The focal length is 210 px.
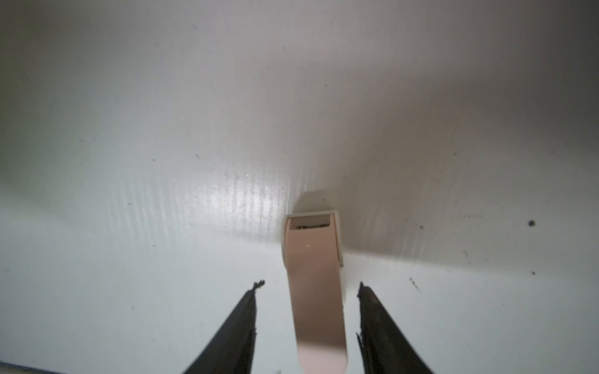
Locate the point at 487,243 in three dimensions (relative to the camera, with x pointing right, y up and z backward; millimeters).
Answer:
(101, -31, -115)

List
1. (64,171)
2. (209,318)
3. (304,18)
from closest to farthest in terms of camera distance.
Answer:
(304,18)
(64,171)
(209,318)

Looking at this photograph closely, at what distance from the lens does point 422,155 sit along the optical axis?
10.3 centimetres

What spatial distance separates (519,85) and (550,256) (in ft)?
0.296

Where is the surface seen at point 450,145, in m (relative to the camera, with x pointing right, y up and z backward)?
(0.070, 0.017, -0.101)

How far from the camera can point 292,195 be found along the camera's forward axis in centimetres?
11.4

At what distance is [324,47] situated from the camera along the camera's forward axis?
91mm

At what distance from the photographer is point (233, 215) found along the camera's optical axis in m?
0.120

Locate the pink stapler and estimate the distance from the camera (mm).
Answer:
(312,259), 86 mm

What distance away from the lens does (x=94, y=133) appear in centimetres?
10.7

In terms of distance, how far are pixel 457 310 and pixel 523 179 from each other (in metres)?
0.081

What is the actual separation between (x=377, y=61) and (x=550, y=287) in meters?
0.154

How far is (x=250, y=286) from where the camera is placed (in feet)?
0.444

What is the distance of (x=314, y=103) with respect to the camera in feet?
0.322

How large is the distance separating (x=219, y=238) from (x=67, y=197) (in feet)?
0.290

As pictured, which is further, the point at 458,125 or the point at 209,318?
the point at 209,318

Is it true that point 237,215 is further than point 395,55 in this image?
Yes

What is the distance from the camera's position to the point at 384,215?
115mm
